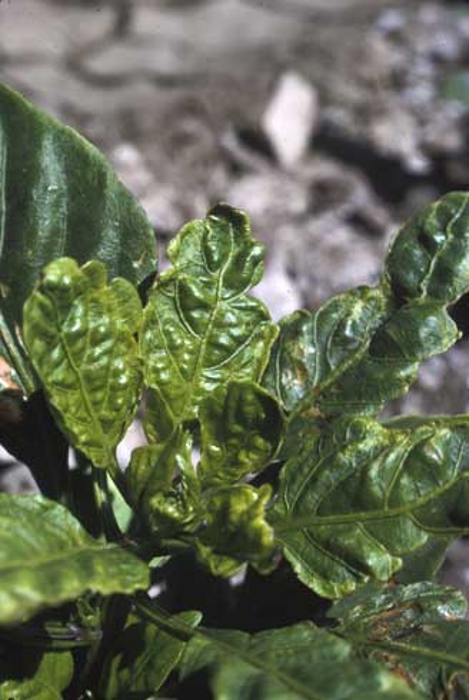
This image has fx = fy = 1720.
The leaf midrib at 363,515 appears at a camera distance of 22 inches.
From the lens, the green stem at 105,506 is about 24 inches away.
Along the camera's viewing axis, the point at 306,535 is 22 inches out.
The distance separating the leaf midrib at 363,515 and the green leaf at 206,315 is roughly 3 inches.
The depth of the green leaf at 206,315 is 23 inches.
